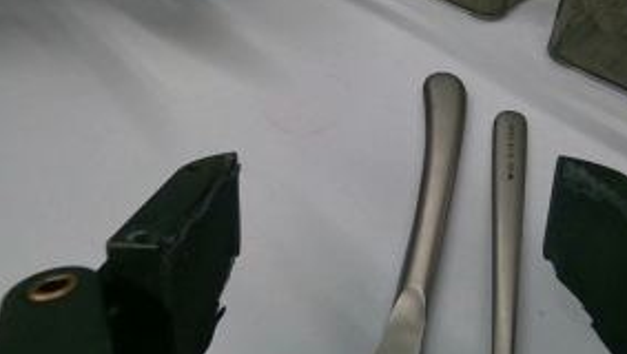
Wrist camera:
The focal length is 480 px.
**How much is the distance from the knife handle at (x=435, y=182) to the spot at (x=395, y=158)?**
Just about 2.1 centimetres.

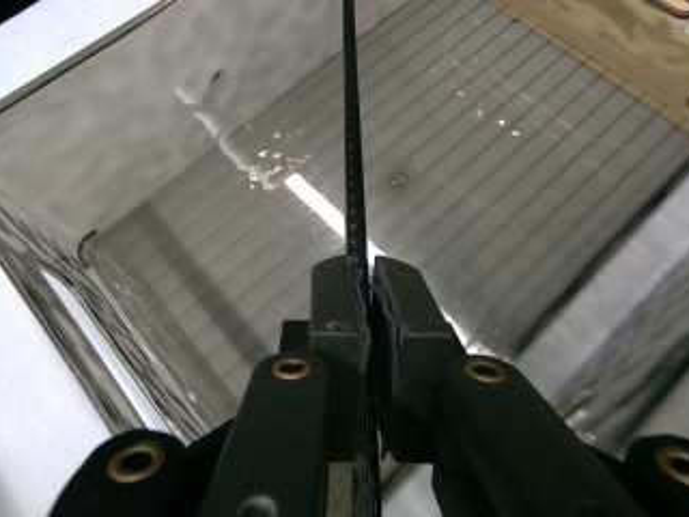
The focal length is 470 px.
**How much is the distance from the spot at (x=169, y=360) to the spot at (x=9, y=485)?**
Just about 7.5 centimetres.

